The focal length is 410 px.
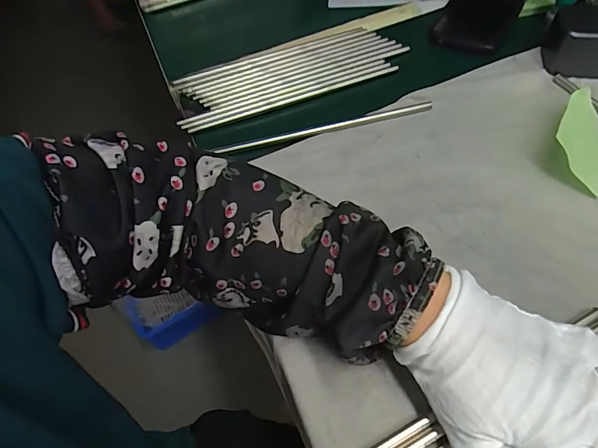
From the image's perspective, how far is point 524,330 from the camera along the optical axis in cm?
23.3

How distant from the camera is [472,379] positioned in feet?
0.70

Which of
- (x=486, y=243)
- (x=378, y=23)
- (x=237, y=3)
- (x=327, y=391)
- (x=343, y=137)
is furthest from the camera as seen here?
(x=237, y=3)

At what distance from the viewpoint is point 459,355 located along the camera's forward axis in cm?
21.4

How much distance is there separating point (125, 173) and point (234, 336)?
2.988ft

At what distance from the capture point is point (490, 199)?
0.33 metres

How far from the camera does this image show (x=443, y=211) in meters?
0.33

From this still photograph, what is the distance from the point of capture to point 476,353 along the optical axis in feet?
0.71

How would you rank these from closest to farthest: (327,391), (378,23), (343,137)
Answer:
1. (327,391)
2. (343,137)
3. (378,23)

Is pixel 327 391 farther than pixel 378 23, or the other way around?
pixel 378 23

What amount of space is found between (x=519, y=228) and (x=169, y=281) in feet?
0.85

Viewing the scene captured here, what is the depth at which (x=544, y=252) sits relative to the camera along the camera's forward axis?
0.989 ft

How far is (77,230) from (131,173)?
4.2cm

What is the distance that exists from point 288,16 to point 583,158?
1.544 ft

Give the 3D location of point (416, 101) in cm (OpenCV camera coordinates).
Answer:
(11.8, -12.2, 39.8)

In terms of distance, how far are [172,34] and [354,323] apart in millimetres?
564

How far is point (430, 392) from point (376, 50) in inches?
14.65

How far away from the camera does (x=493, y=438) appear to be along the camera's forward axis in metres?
0.21

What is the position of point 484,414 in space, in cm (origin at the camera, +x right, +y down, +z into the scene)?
(9.5, 9.7, 21.0)

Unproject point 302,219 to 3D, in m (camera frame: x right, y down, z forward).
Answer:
(0.002, -0.003, 0.233)

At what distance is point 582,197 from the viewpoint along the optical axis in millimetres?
325

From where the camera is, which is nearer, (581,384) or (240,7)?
(581,384)
